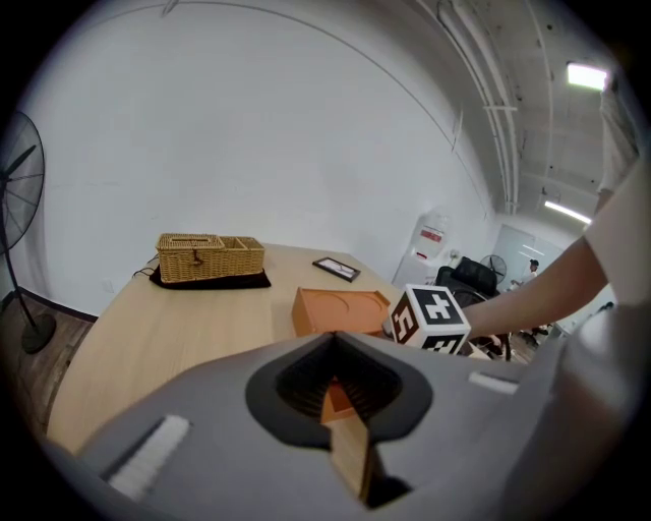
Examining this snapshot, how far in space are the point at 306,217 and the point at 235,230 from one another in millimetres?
392

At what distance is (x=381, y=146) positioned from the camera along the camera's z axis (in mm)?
858

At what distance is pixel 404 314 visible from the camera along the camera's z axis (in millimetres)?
170

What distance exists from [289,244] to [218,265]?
1.699ft

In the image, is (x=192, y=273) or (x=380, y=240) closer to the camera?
(x=192, y=273)

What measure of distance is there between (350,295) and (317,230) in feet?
1.99

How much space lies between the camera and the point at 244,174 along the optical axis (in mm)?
629

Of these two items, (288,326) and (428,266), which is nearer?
(288,326)

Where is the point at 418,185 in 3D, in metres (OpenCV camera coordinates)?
(0.781, -0.632, 1.132)

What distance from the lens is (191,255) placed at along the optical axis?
1.024 feet

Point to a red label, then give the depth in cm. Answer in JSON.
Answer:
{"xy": [432, 237], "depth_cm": 119.8}

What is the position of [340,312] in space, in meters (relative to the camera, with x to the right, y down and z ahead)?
(0.027, 0.116, 0.318)

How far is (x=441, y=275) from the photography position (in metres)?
0.96

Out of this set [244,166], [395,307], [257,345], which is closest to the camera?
[395,307]

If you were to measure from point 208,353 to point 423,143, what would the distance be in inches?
67.15

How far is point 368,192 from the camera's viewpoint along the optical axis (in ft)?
3.16

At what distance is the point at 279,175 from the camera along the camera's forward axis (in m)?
0.70

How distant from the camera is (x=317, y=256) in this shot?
0.84 m
